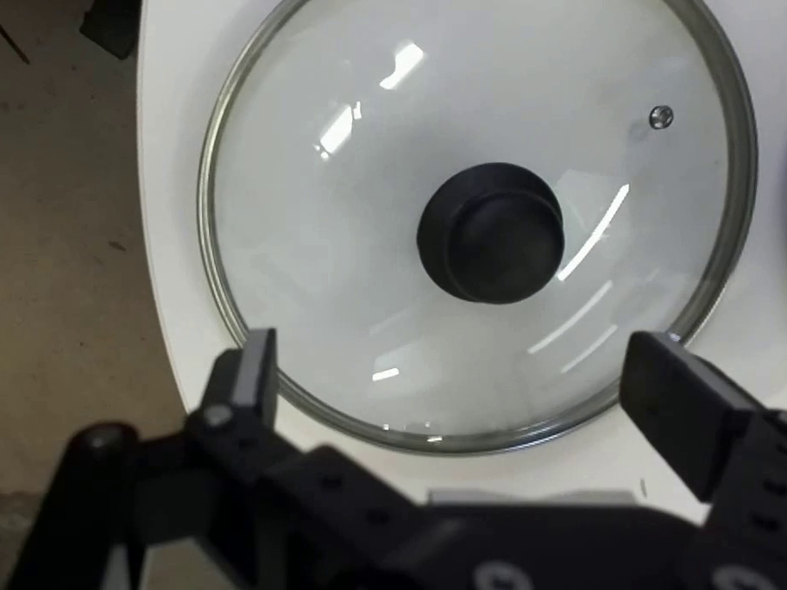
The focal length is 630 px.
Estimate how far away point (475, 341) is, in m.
0.324
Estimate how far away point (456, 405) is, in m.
0.337
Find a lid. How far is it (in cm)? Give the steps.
Location: (571, 125)
Edges: (198, 210), (750, 210)
Span in pixels = 750 - 198 = 552 px
Physical span ~ 25.2 cm
Depth = focal length * physical span / span in pixels = 630 * 25.2 / 552 = 28.8 cm
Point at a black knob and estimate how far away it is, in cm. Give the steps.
Location: (490, 239)
Edges: (418, 233), (563, 233)
Span in pixels = 563 - 418 = 145 px
Physical span ~ 5.6 cm
Depth = focal length * physical span / span in pixels = 630 * 5.6 / 145 = 24.3 cm
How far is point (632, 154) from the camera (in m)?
0.292
